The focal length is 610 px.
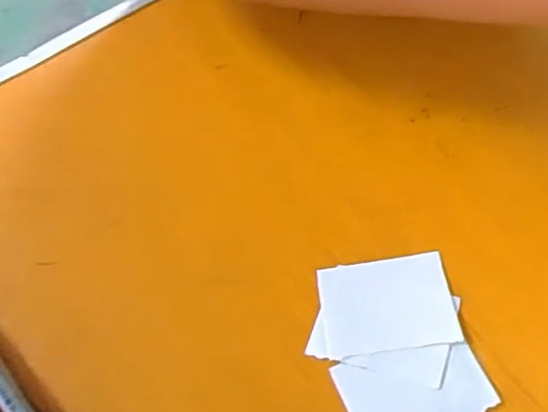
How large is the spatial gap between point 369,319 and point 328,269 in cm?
2.6

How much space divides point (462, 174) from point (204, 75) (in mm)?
130

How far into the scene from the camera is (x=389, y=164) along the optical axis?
264mm

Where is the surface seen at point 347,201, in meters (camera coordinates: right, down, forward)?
(0.032, -0.002, 0.259)

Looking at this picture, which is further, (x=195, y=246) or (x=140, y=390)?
(x=195, y=246)

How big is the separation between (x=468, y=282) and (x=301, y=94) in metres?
0.118

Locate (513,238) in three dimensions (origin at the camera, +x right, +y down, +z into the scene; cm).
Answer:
(10.0, 1.4, 24.3)

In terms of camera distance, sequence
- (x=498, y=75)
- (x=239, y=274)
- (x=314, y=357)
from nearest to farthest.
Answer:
(x=314, y=357) → (x=239, y=274) → (x=498, y=75)

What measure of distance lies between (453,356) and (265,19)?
7.35 inches

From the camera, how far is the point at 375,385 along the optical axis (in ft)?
0.720

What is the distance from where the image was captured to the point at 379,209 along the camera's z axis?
256 mm

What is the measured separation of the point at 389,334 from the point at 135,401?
98 mm

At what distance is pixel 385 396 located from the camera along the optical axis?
0.217 meters

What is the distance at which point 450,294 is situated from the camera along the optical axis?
23.3cm

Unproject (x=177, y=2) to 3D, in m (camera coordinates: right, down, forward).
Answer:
(-0.047, -0.102, 0.315)

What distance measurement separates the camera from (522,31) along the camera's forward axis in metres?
0.290

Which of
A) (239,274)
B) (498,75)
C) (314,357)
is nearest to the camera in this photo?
(314,357)

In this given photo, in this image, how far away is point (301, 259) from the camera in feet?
0.817

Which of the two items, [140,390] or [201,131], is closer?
[140,390]

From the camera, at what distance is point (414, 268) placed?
0.790ft

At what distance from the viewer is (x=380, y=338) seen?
22.8 centimetres

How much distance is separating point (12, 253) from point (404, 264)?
159mm

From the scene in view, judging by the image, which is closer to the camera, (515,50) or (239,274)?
(239,274)
